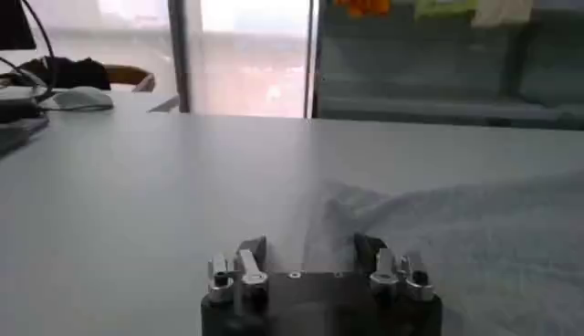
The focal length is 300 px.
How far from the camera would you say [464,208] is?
293 millimetres

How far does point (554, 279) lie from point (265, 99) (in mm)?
1584

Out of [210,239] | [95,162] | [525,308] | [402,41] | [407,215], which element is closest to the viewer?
[525,308]

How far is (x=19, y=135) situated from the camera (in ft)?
1.339

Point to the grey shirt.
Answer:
(456,242)

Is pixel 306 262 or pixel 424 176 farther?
pixel 424 176

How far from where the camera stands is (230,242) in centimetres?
23.6

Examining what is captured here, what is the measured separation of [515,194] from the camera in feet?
1.059

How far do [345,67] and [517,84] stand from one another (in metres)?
0.772

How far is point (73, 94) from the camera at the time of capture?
585 mm

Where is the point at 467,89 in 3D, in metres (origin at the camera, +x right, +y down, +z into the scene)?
(0.807, -0.378, 1.381)

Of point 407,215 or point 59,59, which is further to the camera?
point 59,59

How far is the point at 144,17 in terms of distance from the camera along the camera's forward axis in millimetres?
1587

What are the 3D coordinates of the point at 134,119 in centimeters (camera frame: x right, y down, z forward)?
(-28.6, -9.5, 54.1)

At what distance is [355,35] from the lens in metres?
1.354

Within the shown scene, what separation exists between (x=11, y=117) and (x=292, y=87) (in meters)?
1.295

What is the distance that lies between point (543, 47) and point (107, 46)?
6.878 feet

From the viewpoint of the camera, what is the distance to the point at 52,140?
0.427 meters
